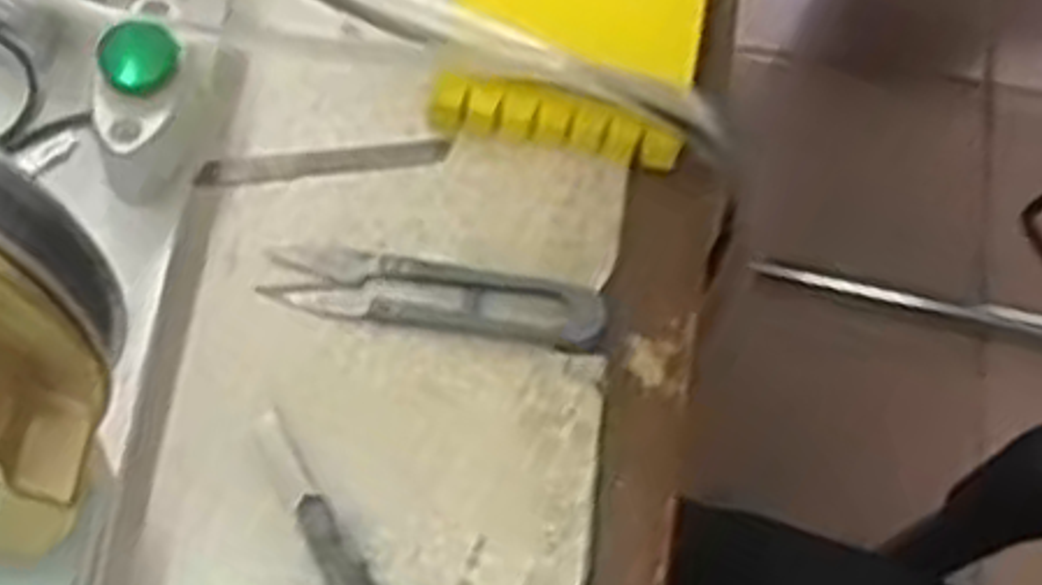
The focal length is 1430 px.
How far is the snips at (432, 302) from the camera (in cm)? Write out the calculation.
Opposite edges: (270, 273), (608, 324)
True size ≈ 10.3 cm
Size in pixels = √((608 - 270)² + (324 - 273)²) = 342 px
Depth = focal length × true size / size in pixels = 1430 × 10.3 / 342 = 43.1 cm
